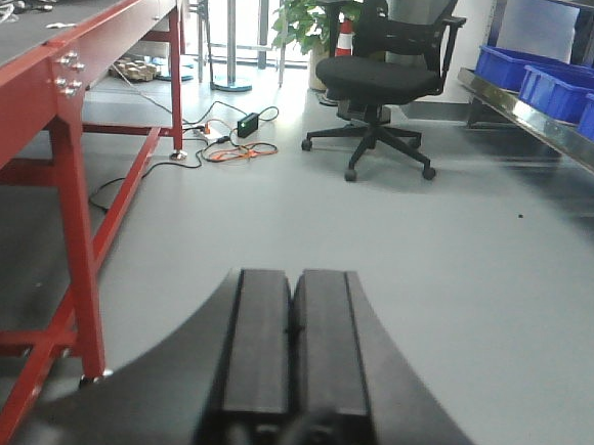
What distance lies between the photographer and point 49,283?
55.01 inches

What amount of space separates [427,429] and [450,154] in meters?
2.865

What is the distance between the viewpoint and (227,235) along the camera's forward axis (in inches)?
68.57

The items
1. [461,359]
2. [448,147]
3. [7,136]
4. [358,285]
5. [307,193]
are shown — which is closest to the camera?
[358,285]

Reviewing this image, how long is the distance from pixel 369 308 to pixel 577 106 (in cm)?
304.0

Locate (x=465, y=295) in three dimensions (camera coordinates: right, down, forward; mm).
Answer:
(503, 217, 1546)

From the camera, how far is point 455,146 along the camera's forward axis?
9.796 feet

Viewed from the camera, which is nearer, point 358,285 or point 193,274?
point 358,285

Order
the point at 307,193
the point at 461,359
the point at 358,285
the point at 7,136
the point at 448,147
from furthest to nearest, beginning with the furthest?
the point at 448,147 → the point at 307,193 → the point at 461,359 → the point at 7,136 → the point at 358,285

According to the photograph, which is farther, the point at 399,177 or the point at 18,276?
the point at 399,177

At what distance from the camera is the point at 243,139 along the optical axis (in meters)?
2.549

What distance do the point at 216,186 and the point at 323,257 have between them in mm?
519

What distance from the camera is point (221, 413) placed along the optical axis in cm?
7.9

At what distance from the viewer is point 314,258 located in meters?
1.793

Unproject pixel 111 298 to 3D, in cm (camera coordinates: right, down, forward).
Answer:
(-51.9, 21.1, 141.2)

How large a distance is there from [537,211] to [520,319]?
93.7 centimetres

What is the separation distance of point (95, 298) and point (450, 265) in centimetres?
109.5

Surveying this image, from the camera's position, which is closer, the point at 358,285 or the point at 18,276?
the point at 358,285

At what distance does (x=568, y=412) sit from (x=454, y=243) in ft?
2.285

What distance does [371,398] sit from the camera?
79mm

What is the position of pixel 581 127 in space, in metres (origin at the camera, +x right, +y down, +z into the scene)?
(1.471, -0.496, 2.656)

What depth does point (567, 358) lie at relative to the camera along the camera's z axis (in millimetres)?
1551

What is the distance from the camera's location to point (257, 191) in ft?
6.674
